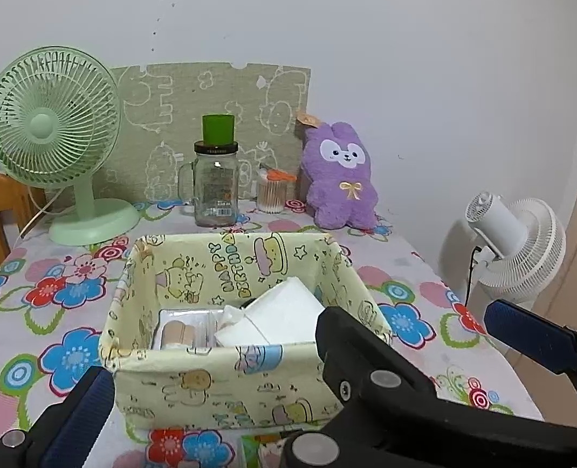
point-to-point distance pixel <164, 93>–pixel <67, 311> (cm): 44
point-to-point distance pixel <483, 162>–pixel <179, 461> (cm): 94
point-to-point distance pixel <291, 317>–pixel <471, 172> (cm): 77
viewer distance to pixel <471, 172> (cm): 79
estimated depth of pixel <179, 461> (cm): 19
sensor-to-pixel <164, 93> distance (cm): 57
camera-to-pixel <483, 162> distance (cm): 79
estimated depth of pixel <281, 349> (cm): 19
